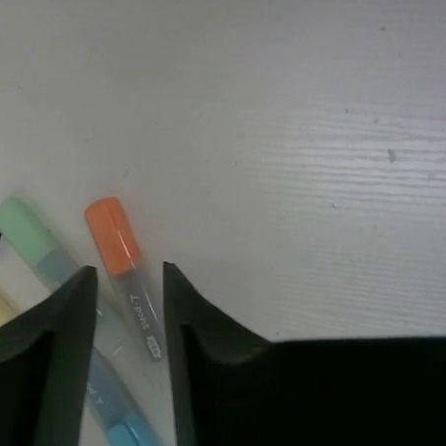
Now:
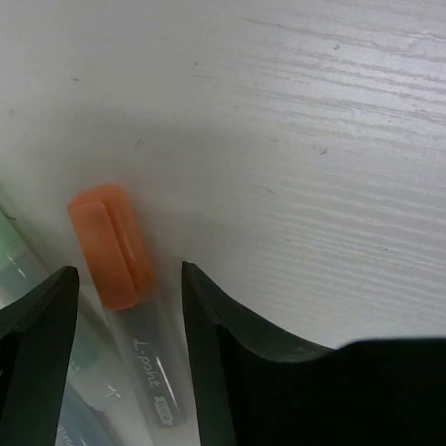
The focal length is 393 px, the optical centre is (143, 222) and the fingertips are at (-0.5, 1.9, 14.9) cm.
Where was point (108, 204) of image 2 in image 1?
[109, 208]
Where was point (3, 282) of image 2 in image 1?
[43, 269]
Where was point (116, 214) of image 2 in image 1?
[114, 214]
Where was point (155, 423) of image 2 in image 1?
[148, 357]
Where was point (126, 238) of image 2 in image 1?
[121, 229]
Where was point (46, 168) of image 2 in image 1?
[70, 194]
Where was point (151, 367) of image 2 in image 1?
[143, 314]
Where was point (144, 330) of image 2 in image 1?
[137, 287]
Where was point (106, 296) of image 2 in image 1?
[110, 266]
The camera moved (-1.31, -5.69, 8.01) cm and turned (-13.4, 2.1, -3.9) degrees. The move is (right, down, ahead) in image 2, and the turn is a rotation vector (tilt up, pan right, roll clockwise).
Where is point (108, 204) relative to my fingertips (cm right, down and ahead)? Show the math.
Match in image 1: (109, 208)
Lens distortion: small
Corrected for the turn = (109, 208) rotated by (13.4, -2.1, 3.9) degrees = (97, 110)
Disparity in y = 110 - 204 = -94 px
Pixels from centre = 110 - 222 = -112 px
Depth = (focal length * move down - pixels from centre * move ahead) / disparity = (393 * (-5.69) - (-112) * 8.01) / (-94) = (-2236.17 - (-897.12)) / (-94) = -1339.05 / (-94) = 14.2 cm
Right of the camera = (x - centre x) * depth / focal length = (108 - 143) * 14.2 / 393 = -1.3 cm
Down from the camera = (y - centre y) * depth / focal length = (204 - 222) * 14.2 / 393 = -0.7 cm
Offset = (right, down, depth) - fingertips = (-1.3, -0.7, 14.2) - (-0.5, 1.9, 14.9) = (-0.8, -2.6, -0.7) cm
Between the fingers? no
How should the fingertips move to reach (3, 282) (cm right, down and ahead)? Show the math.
Match in image 1: (43, 269)
Lens distortion: small
Corrected for the turn = (43, 269) rotated by (13.4, -2.1, 3.9) degrees = (27, 169)
Disparity in y = 169 - 282 = -113 px
Pixels from centre = 169 - 222 = -53 px
Depth = (focal length * move down - pixels from centre * move ahead) / disparity = (393 * (-5.69) - (-53) * 8.01) / (-113) = (-2236.17 - (-424.53)) / (-113) = -1811.64 / (-113) = 16.0 cm
Right of the camera = (x - centre x) * depth / focal length = (3 - 143) * 16.0 / 393 = -5.7 cm
Down from the camera = (y - centre y) * depth / focal length = (282 - 222) * 16.0 / 393 = 2.4 cm
Offset = (right, down, depth) - fingertips = (-5.7, 2.4, 16.0) - (-0.5, 1.9, 14.9) = (-5.2, 0.5, 1.1) cm
Between the fingers? no
